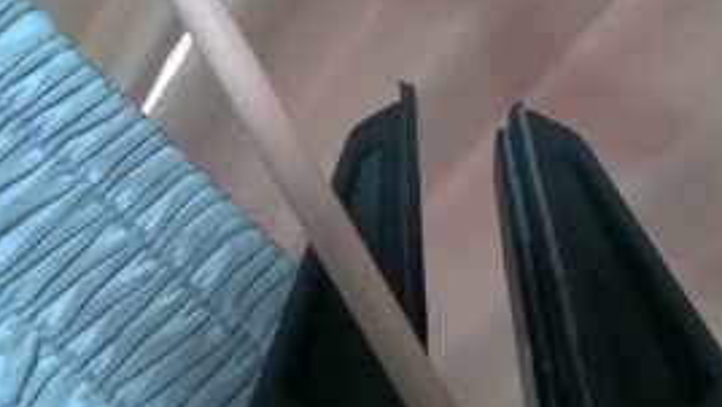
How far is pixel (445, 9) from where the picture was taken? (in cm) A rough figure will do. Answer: Approx. 69 centimetres
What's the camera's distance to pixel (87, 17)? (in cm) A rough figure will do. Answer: Approx. 85 centimetres
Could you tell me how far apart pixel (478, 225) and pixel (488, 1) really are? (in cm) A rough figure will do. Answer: Approx. 22 centimetres
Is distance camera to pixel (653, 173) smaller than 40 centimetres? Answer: No
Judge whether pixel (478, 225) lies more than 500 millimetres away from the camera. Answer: Yes
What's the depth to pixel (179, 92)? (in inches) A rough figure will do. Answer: Approx. 33 inches
